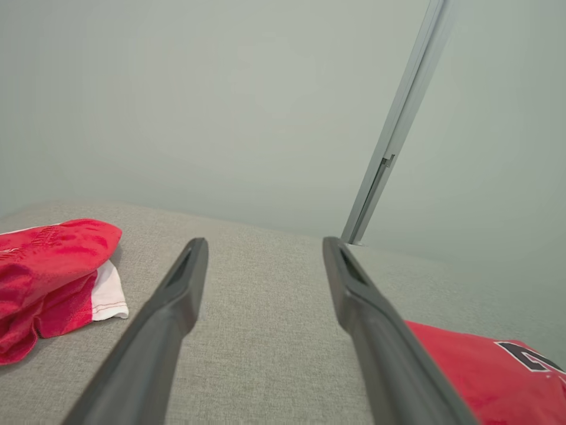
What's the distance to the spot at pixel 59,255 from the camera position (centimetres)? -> Roughly 23.2 cm from the viewpoint.
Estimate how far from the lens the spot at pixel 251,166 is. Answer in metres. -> The camera is 0.741 m from the spot at pixel 251,166.
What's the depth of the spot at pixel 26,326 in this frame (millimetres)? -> Around 187 mm.
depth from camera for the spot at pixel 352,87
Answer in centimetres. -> Roughly 69.8 cm.
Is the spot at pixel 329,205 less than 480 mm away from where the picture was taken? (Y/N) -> N
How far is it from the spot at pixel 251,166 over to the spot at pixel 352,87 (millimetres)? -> Around 304 mm, point to point.
